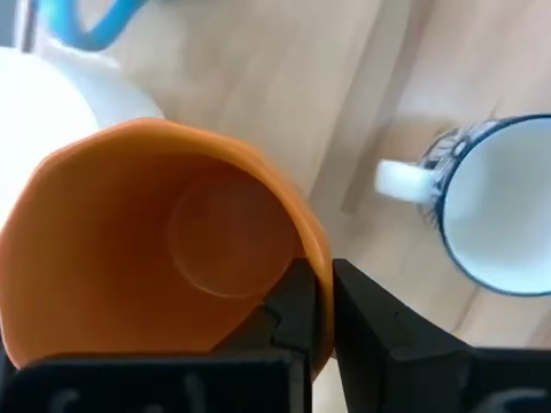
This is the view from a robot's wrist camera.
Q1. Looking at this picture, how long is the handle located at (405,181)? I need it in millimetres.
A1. 29mm.

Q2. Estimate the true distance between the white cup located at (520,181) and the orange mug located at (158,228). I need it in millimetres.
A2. 165mm.

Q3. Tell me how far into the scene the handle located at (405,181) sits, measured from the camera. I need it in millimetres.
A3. 176mm.

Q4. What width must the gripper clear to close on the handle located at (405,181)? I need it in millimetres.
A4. 17mm.

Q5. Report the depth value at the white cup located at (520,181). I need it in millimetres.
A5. 172mm.

